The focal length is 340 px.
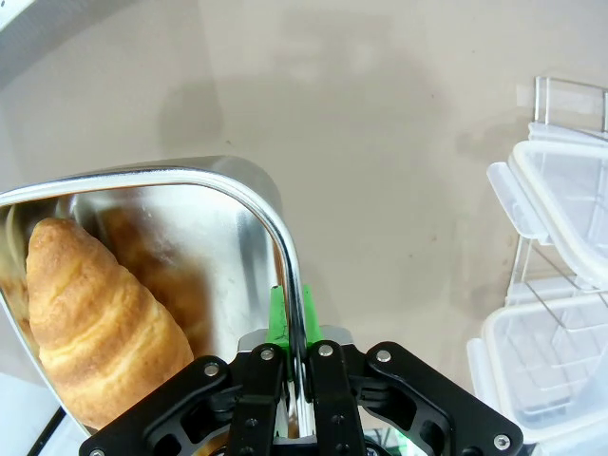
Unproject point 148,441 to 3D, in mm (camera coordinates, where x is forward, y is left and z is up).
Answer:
(72, 40, -53)

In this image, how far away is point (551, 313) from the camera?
0.305 meters

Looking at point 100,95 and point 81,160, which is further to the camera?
point 81,160

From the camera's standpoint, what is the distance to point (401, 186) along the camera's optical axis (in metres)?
0.279

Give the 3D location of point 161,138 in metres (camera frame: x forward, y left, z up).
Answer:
(0.279, 0.125, 0.085)

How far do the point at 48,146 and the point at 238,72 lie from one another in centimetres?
22.7

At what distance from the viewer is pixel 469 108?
243 millimetres

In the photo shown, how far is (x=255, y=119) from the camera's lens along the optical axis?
10.46 inches

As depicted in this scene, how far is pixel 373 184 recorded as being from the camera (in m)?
0.281

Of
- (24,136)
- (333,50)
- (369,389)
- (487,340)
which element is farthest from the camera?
(24,136)

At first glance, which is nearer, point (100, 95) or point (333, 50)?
point (333, 50)

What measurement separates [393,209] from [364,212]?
0.084 ft

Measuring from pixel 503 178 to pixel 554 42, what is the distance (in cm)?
15.8

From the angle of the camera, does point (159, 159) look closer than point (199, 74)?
No

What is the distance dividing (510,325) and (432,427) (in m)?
0.244

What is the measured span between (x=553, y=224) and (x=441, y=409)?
0.133 metres

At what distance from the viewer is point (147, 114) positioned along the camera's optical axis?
0.270 metres

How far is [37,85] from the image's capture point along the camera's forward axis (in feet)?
0.855

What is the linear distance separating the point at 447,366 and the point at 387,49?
33.9cm

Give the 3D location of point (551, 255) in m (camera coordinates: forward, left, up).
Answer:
(0.288, -0.251, -0.020)

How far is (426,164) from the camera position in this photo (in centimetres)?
26.8

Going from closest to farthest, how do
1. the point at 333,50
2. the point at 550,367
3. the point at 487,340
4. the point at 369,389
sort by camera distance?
1. the point at 369,389
2. the point at 333,50
3. the point at 487,340
4. the point at 550,367

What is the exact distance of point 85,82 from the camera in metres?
0.258
